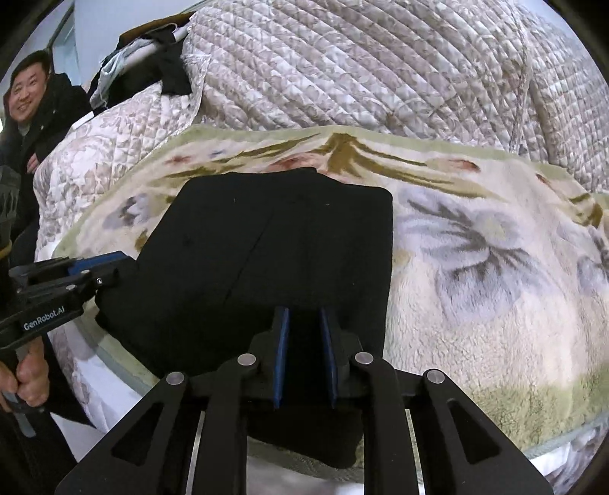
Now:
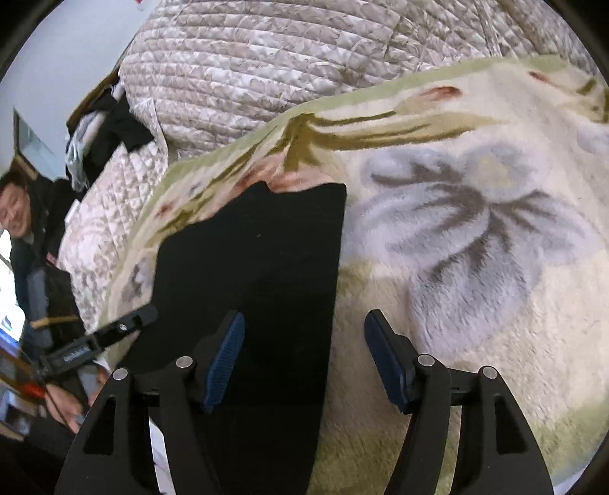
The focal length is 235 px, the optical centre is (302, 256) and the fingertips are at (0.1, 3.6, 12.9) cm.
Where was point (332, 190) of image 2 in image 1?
[382, 193]
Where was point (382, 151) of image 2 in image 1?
[417, 187]
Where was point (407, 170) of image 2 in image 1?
[435, 206]
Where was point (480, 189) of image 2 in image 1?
[484, 236]
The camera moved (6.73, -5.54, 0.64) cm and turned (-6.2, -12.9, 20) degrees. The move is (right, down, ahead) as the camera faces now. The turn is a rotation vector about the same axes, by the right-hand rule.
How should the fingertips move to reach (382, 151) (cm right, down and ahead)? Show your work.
Same point in image 1: (417, 187)
Lens distortion: too large to triangulate
Depth ≈ 19.0 cm
Right of the camera ≈ 7.3 cm
Down from the camera ≈ -9.5 cm
Offset = (right, down, depth) − fingertips = (7.3, -9.5, 19.0) − (0.1, 3.6, 12.9) = (7.2, -13.1, 6.1) cm
Would closing now pinch that exact spot? no
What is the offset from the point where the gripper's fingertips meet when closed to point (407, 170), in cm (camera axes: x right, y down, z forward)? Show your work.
Same point in image 1: (435, 206)
Lens distortion: too large to triangulate
Depth ≈ 16.2 cm
Right of the camera ≈ 8.2 cm
Down from the camera ≈ -6.7 cm
Offset = (right, down, depth) − fingertips = (8.2, -6.7, 16.2) − (0.1, 3.6, 12.9) = (8.1, -10.3, 3.3) cm
Would closing now pinch that exact spot? no
